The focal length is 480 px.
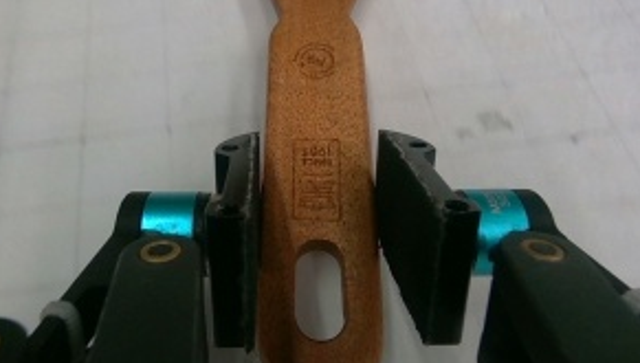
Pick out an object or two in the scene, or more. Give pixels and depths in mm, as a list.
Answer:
- handle (315, 91): 106 mm

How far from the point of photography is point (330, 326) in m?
0.092

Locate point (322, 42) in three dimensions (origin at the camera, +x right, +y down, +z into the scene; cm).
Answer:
(0.0, -3.3, 11.4)

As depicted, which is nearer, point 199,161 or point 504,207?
point 504,207

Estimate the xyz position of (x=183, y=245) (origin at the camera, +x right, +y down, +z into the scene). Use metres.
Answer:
(-0.019, 0.009, 0.066)

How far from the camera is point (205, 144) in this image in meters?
0.126

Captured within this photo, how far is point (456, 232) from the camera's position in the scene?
0.070 meters

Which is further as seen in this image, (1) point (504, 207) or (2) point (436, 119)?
(2) point (436, 119)

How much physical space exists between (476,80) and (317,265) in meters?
0.077

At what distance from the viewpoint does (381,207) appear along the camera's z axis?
0.094 metres

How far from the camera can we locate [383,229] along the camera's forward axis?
92 mm

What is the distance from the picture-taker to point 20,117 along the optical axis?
0.126 m

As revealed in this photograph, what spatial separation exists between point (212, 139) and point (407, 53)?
0.064 meters

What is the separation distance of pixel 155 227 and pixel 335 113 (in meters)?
0.047

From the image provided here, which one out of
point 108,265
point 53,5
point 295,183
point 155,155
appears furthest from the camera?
point 53,5

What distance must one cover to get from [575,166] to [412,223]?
0.074 m

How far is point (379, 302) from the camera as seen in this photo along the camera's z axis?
87 millimetres

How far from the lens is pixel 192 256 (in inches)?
2.52
